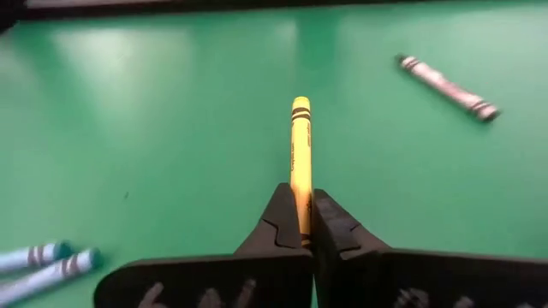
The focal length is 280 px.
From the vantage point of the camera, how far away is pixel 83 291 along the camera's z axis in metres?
0.126

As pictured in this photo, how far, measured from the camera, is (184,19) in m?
0.305

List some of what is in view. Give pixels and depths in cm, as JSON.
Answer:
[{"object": "yellow crayon", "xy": [299, 150], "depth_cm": 11.6}, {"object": "grey-white crayon", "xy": [445, 87], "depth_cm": 19.9}]

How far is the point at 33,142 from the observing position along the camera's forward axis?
0.190 metres

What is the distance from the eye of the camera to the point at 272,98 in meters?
0.209

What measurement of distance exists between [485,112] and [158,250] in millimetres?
215

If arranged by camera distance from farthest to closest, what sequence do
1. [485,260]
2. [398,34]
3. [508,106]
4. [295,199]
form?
[398,34] → [508,106] → [295,199] → [485,260]

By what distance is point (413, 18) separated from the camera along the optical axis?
0.927ft

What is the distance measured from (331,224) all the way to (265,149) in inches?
4.19

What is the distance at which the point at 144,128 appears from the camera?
194mm

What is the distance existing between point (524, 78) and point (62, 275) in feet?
1.058

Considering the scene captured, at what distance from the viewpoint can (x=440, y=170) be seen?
0.160 meters

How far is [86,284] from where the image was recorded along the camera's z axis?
0.421 ft

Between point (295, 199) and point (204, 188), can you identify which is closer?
point (295, 199)

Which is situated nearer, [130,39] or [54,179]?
[54,179]

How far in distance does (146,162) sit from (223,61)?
120mm

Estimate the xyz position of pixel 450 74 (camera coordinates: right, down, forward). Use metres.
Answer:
(0.137, -0.064, 0.219)

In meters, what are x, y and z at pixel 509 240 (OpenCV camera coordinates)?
(0.111, 0.041, 0.131)
